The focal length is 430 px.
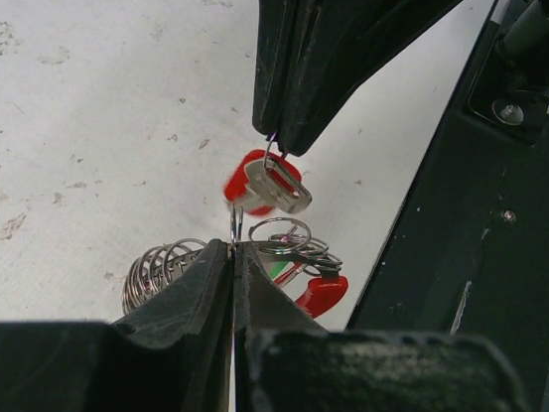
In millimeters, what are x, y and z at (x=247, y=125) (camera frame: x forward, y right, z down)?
(347, -22, -65)

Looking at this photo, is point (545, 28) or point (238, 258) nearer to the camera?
point (238, 258)

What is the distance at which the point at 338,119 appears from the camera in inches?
14.51

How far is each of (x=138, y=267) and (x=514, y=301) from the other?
27.3 cm

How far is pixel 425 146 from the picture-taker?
37.5 cm

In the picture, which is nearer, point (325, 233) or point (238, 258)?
point (238, 258)

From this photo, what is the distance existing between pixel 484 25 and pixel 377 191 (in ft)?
0.839

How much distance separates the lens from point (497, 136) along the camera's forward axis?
39.4 cm

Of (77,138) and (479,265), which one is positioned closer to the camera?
(77,138)

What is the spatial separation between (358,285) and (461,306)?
76 millimetres

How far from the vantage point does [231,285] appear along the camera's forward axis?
12.1 cm

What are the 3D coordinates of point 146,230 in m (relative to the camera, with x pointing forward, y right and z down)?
(0.294, -0.089, 0.017)

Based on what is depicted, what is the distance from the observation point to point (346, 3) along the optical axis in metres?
0.098

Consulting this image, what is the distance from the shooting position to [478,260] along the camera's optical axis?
33.6cm

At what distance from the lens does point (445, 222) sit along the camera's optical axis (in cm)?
34.5

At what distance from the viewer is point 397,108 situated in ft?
1.269

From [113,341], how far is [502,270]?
355 mm
